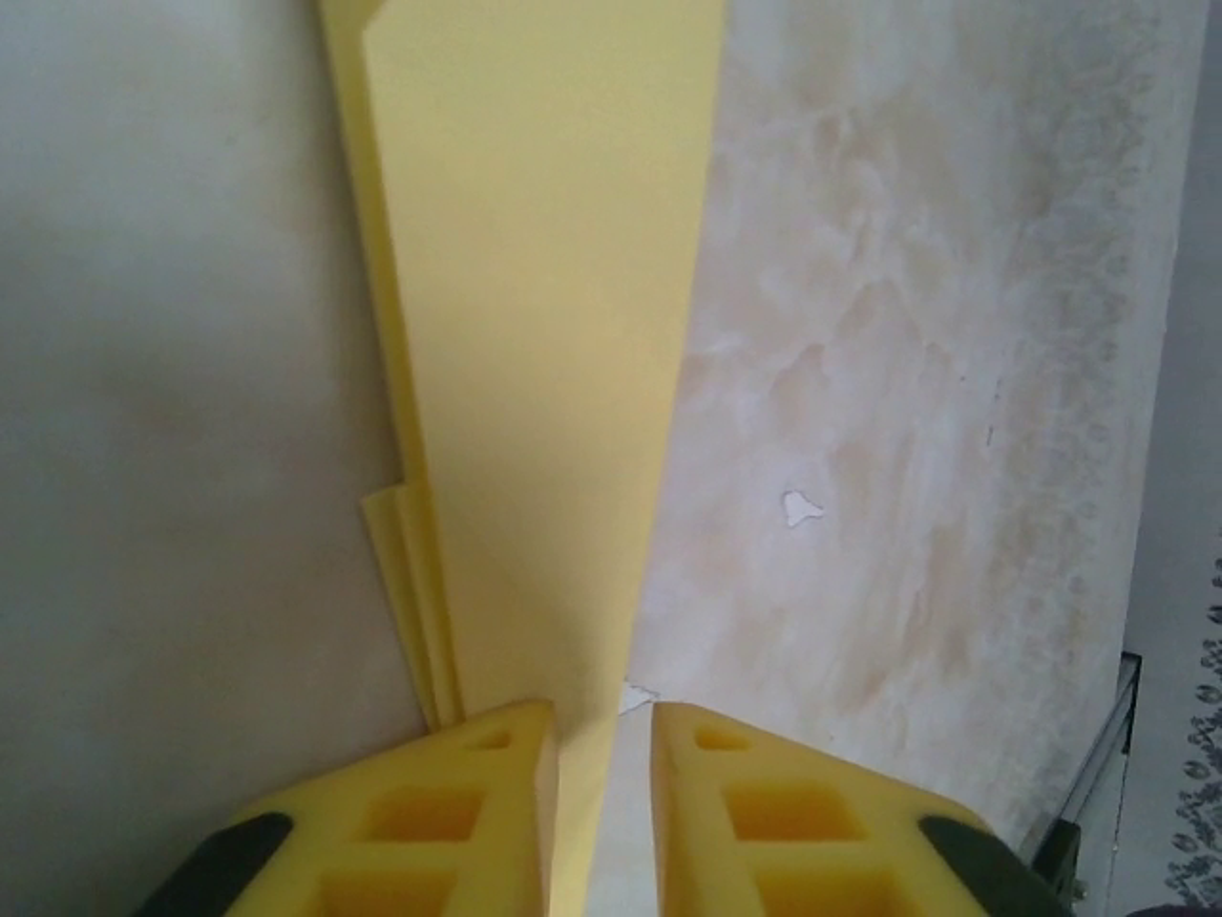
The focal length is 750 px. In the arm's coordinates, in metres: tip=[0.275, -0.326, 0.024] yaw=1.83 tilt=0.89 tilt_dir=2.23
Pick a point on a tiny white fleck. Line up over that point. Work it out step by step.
Tiny white fleck: pixel (800, 507)
Spot straight below the gripper: (564, 721)
Gap right in the image ≈ 0.064 m
Gap up in the image ≈ 0.019 m
Image right, in the arm's axes = (cos(yaw), sin(yaw)) = (cos(1.83), sin(1.83)) = (-0.256, 0.967)
Image up, in the arm's axes = (-sin(yaw), cos(yaw)) = (-0.967, -0.256)
Move = gap right × image right + gap up × image up = 0.064 × (-0.256, 0.967) + 0.019 × (-0.967, -0.256) = (-0.035, 0.057) m
Target = tip + move = (0.275, -0.326) + (-0.035, 0.057) = (0.240, -0.269) m
Length of the move = √((-0.035)² + 0.057²) = 0.067 m
Lined up before moving (within 0.02 m)? 0.067 ≥ 0.02, so no
